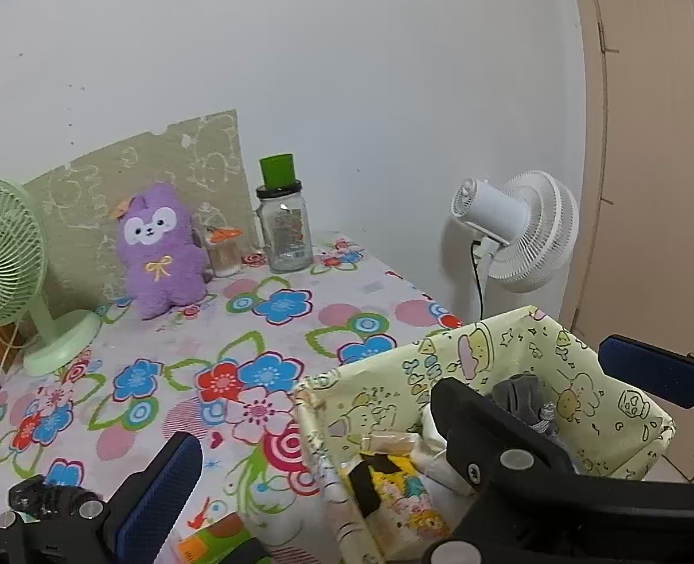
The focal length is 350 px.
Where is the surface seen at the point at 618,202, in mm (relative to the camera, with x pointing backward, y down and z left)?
(-854, -287, -845)

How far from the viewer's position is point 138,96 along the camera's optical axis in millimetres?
473

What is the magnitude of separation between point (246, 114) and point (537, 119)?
785 mm

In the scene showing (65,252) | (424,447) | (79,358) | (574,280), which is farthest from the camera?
(574,280)

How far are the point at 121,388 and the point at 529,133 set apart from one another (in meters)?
1.08

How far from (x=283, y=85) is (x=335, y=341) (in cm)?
48.4

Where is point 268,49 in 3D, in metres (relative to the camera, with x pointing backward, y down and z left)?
(-0.537, -0.434, 0.140)

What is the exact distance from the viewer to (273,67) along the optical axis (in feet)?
1.82

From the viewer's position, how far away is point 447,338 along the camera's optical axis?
227 mm

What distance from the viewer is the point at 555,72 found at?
0.79m

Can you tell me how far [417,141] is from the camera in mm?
735

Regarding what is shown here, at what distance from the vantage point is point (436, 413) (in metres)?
0.10

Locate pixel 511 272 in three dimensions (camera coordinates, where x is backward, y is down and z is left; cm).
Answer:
(-69.8, -3.0, -35.1)

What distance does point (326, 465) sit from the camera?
147 mm

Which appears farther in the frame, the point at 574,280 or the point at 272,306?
the point at 574,280

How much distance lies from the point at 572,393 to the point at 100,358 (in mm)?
558

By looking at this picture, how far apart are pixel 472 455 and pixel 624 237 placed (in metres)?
1.17

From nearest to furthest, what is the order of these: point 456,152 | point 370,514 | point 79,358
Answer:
1. point 370,514
2. point 79,358
3. point 456,152

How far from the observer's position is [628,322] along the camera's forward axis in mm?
894

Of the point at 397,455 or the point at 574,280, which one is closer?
the point at 397,455

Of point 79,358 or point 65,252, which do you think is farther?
point 65,252

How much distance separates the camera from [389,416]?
0.752 ft

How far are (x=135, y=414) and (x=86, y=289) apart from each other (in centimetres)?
38.3
